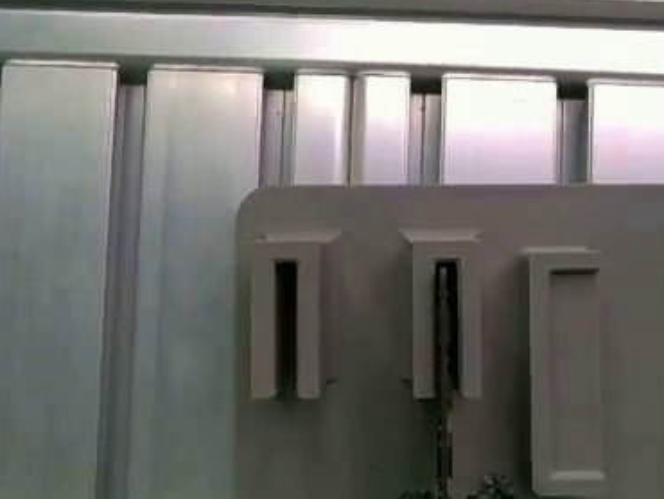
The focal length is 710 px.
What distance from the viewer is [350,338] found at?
18.2cm

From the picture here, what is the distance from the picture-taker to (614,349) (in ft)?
0.582

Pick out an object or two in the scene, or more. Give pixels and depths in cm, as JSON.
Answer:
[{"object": "grey tray", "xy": [650, 365], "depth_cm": 17.7}]

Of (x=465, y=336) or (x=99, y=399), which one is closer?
(x=465, y=336)

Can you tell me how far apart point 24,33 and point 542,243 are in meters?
0.147

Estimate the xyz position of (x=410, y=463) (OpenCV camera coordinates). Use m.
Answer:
(0.020, 0.054, 0.182)

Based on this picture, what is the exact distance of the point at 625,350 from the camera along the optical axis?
0.581 feet

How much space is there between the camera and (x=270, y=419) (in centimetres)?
18.5

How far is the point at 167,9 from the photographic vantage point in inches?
7.58

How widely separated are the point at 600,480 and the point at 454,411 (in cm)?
3.8

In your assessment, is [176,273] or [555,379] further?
[176,273]

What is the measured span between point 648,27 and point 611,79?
1.8cm

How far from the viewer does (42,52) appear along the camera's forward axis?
0.193m

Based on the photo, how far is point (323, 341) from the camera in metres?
0.168

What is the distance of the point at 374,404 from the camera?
18.2 centimetres

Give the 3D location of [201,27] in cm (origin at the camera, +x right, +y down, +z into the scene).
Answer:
(-3.4, -5.9, 19.0)

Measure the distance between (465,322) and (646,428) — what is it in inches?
2.43
